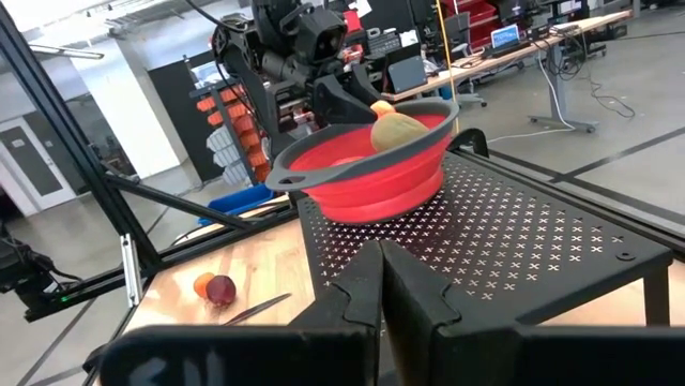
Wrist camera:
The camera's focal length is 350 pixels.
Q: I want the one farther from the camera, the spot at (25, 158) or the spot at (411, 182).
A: the spot at (25, 158)
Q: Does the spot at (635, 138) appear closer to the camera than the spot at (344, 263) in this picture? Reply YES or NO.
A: NO
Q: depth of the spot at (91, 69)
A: around 4.67 metres
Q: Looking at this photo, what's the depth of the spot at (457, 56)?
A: around 3.51 metres
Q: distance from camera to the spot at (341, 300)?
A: around 0.07 metres
